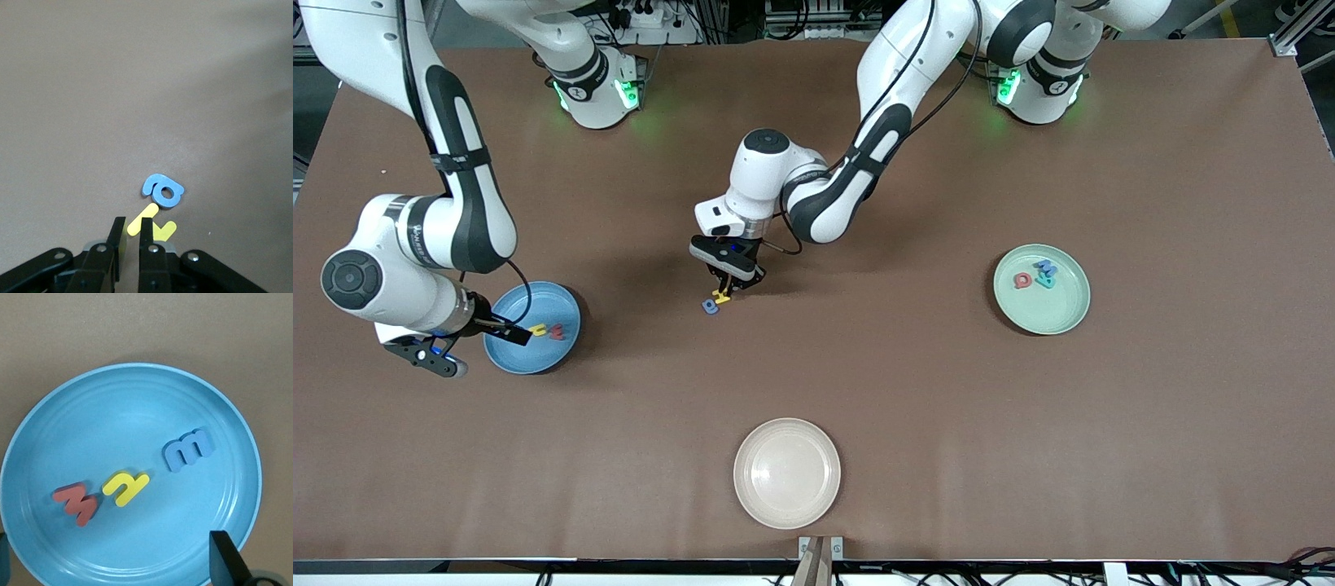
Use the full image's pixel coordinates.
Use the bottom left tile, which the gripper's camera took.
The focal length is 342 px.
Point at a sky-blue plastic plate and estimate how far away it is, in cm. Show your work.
Pixel: (228, 481)
Edge pixels: (37, 579), (221, 394)
Apparent span = √((221 − 37)² + (579 − 394)²) = 261 px
Real span ≈ 19.5 cm
Depth = focal length × real span / apparent span = 342 × 19.5 / 261 = 25.6 cm
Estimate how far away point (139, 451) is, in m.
0.27
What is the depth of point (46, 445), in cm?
25.7
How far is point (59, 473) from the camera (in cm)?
26.4
